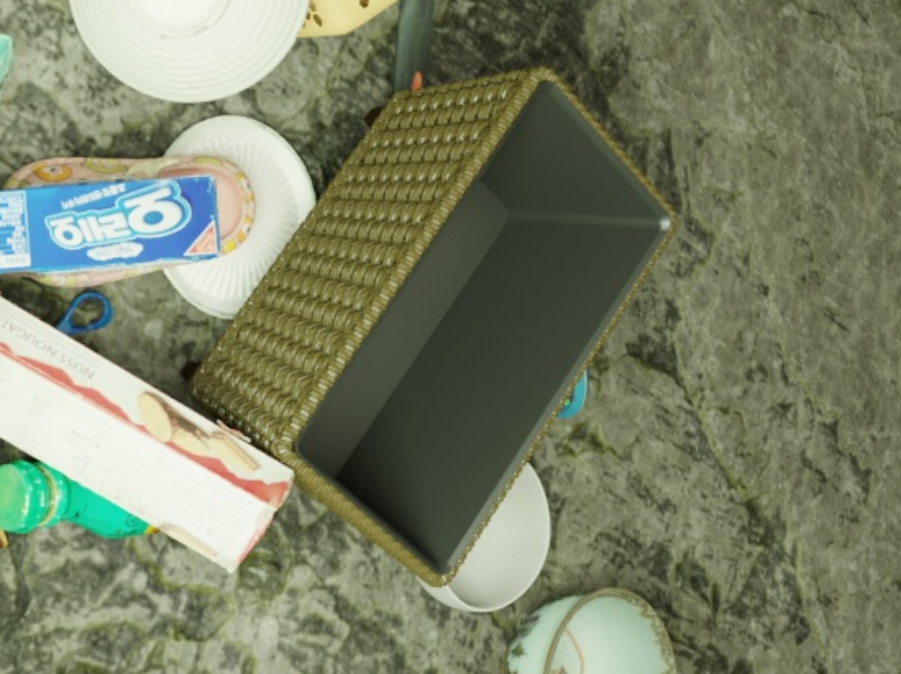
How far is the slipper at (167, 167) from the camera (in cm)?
106.5
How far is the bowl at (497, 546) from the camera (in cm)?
123.3
